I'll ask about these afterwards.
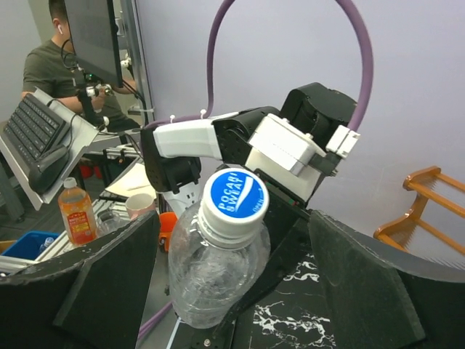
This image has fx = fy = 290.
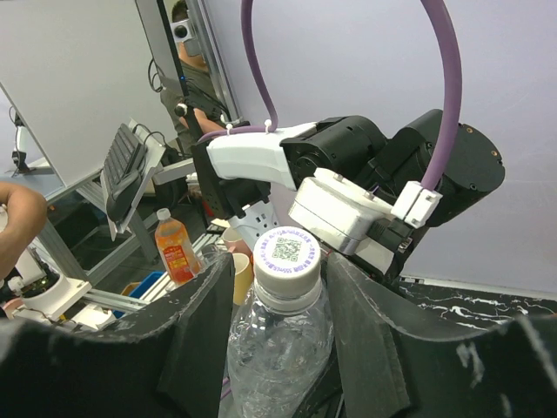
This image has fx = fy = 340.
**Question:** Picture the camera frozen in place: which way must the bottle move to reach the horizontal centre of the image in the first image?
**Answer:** right

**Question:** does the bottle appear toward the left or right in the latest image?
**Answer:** left

